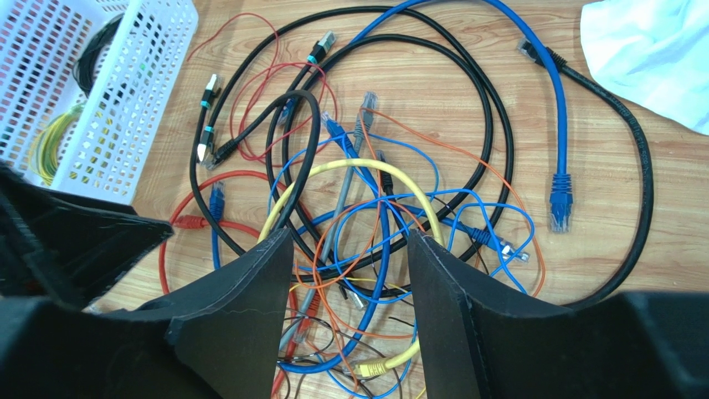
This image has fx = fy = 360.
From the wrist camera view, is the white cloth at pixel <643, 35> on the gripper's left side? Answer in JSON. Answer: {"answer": false}
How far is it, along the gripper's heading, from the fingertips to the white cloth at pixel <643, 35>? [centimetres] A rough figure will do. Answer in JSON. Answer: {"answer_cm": 19}
